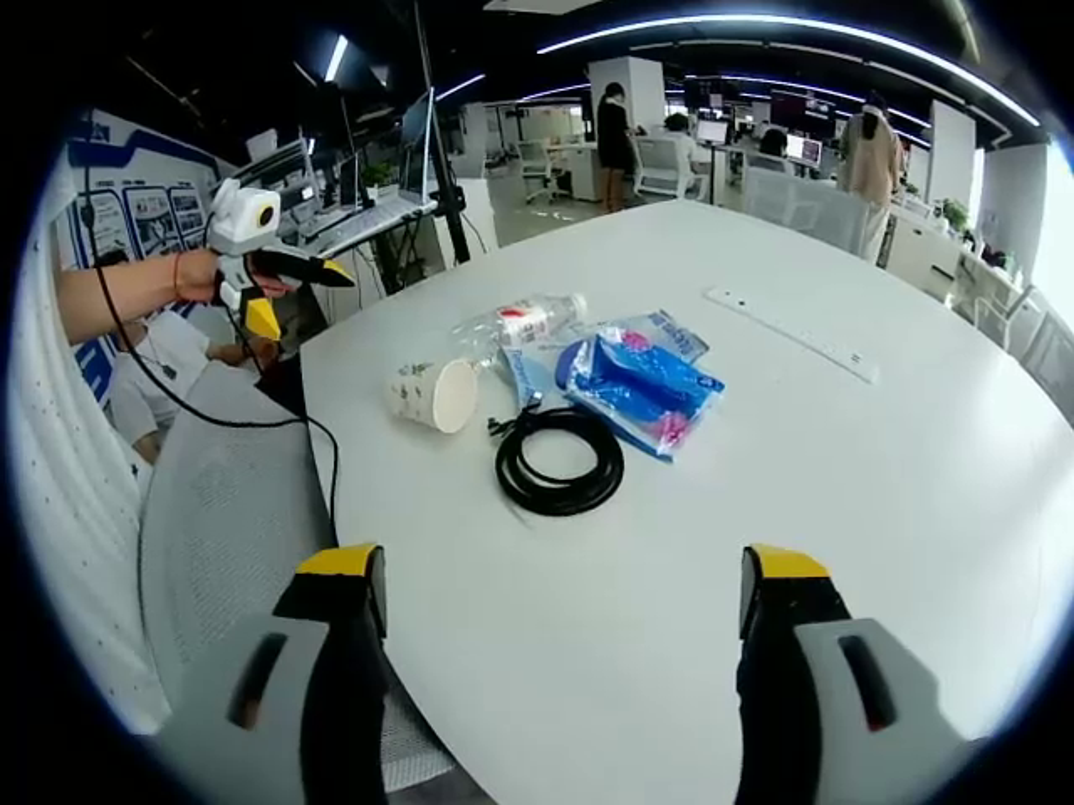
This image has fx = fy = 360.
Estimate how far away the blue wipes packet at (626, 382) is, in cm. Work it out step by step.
Actual size ≈ 13.6 cm
Edges: (576, 352), (696, 424)
Apparent size = √((696 - 576)² + (424 - 352)²) = 140 px
Distance = focal length × actual size / apparent size = 360 × 13.6 / 140 = 35.0 cm
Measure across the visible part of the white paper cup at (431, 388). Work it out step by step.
Actual size ≈ 6.5 cm
Edges: (429, 362), (436, 429)
Apparent size = √((436 - 429)² + (429 - 362)²) = 67 px
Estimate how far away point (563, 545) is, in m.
0.249
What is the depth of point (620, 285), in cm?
54.5
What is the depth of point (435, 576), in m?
0.235
